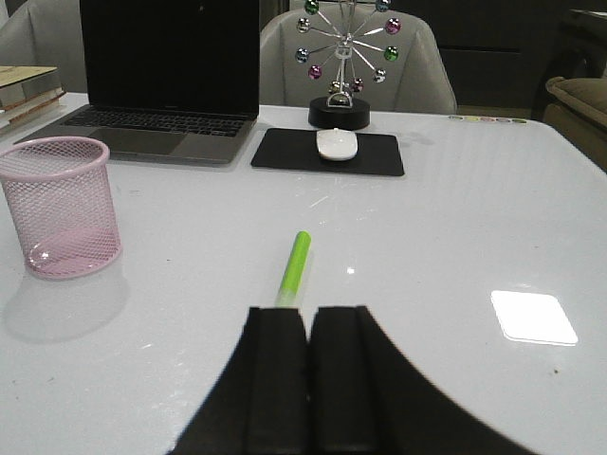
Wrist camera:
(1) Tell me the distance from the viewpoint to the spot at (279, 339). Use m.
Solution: 0.10m, roughly.
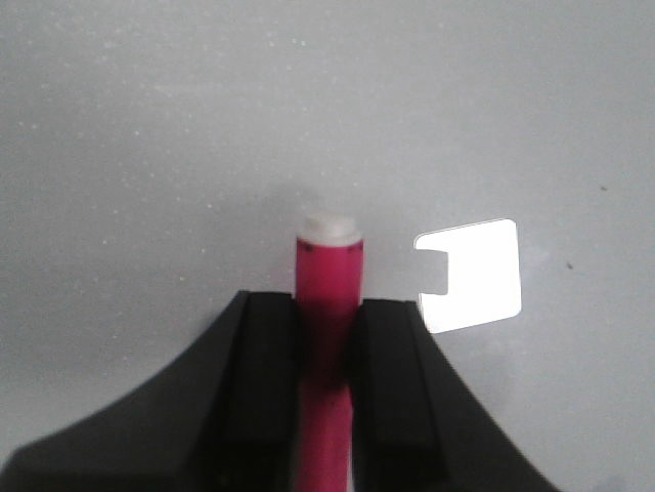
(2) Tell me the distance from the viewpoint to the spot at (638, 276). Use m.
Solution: 0.14m, roughly.
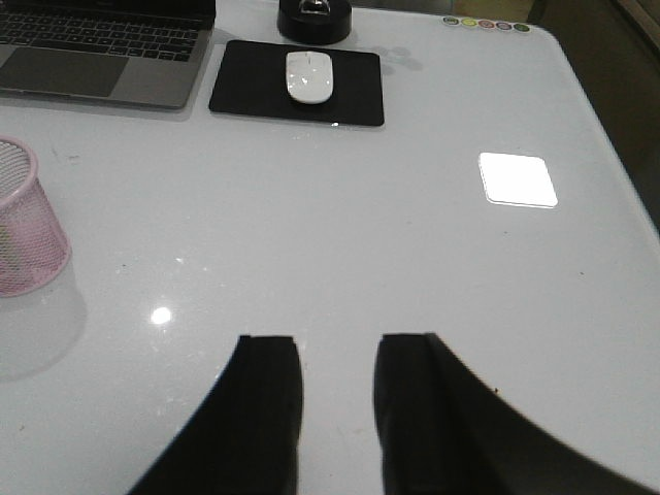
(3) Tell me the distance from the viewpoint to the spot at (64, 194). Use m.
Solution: 0.49m, roughly.
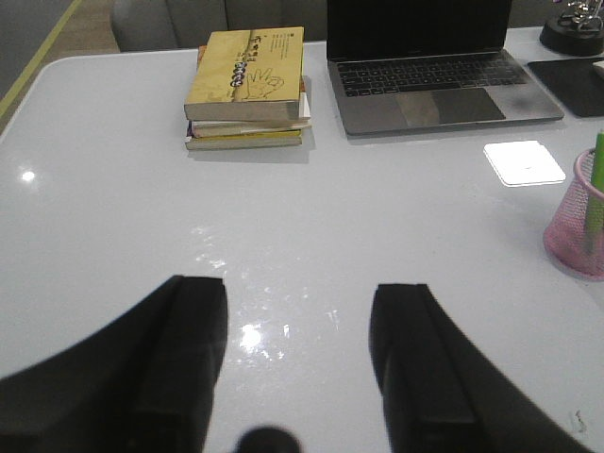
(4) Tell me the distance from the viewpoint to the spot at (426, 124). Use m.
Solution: 0.63m, roughly.
